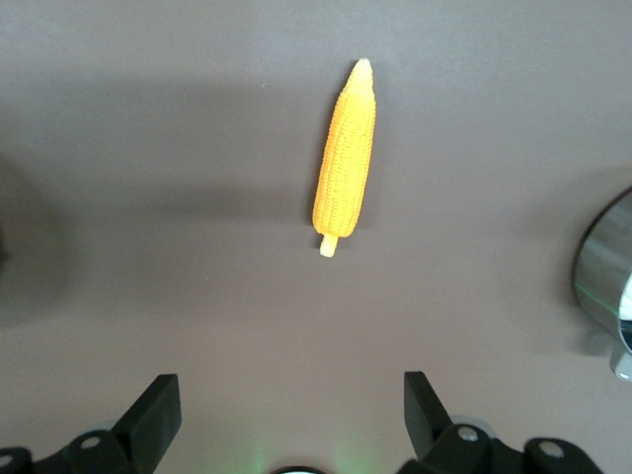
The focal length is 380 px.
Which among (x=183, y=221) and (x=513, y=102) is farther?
(x=183, y=221)

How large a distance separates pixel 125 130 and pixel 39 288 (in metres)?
0.242

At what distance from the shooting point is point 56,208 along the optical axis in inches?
16.99

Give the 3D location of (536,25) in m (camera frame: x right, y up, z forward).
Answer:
(0.213, 0.208, 0.369)

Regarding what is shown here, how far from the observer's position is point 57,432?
0.577 metres

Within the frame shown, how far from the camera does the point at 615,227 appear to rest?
431 mm

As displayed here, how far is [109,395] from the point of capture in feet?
1.805

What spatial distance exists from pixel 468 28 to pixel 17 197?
51.2cm

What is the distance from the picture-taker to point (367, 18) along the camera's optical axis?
36.3 cm

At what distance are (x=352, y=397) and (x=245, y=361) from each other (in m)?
0.168

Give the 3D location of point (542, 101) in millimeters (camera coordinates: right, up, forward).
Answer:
(236, 145, 399)

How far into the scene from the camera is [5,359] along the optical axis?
51.7cm

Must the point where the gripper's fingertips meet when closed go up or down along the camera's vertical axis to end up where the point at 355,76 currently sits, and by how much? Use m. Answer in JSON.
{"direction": "up", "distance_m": 0.215}

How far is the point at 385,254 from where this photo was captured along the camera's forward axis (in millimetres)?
469

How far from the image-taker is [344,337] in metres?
0.519

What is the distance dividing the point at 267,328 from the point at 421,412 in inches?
15.98

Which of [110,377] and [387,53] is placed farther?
[110,377]

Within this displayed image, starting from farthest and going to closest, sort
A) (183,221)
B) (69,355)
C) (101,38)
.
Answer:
1. (69,355)
2. (183,221)
3. (101,38)

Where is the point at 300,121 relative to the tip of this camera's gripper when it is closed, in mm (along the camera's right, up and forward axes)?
(-8, 183, 238)

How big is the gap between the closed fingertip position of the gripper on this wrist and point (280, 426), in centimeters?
48.3

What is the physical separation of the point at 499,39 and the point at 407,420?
14.93 inches

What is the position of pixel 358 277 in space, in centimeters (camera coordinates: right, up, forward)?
(5.1, -5.0, 48.2)

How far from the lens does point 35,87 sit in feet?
1.243

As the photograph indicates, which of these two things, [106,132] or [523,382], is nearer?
[106,132]

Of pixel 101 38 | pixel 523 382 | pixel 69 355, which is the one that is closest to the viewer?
pixel 101 38

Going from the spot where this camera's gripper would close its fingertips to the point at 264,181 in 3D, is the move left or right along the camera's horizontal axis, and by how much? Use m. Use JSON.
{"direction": "left", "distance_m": 0.050}

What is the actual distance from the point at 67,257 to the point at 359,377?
0.415 metres
